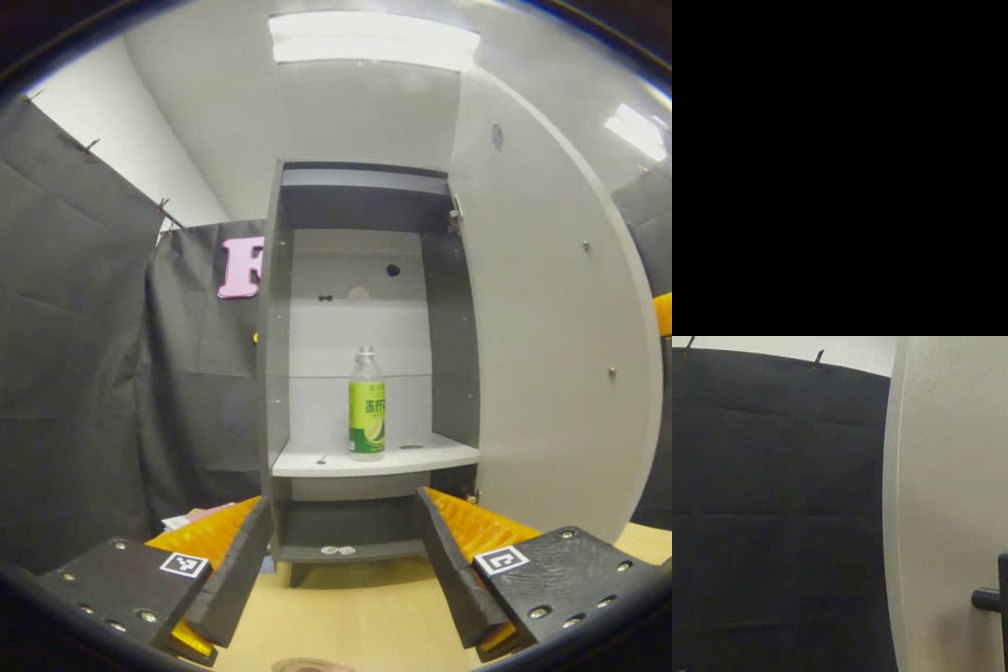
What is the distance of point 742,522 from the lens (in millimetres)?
722

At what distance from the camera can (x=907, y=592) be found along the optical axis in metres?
0.119

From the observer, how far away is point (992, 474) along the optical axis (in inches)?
5.39

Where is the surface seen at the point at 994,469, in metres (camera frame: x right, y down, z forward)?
(0.065, -0.017, 0.137)

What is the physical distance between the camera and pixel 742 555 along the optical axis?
714 mm

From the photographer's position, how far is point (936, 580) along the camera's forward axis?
12.3 centimetres

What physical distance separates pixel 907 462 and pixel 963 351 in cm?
7.0

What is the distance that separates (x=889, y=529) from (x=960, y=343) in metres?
0.103

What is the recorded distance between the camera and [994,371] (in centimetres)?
14.6

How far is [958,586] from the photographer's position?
124 mm

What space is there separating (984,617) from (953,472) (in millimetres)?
68

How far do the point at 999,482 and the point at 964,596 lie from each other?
0.057 m

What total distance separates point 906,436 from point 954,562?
0.057 meters

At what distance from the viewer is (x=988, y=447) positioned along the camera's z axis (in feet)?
0.453

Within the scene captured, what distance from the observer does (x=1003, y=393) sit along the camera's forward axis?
0.475 ft

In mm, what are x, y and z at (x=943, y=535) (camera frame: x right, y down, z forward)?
(39, 14, 127)

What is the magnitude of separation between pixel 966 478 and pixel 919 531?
0.107ft

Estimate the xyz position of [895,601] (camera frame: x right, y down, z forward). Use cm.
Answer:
(1.8, 3.8, 11.9)
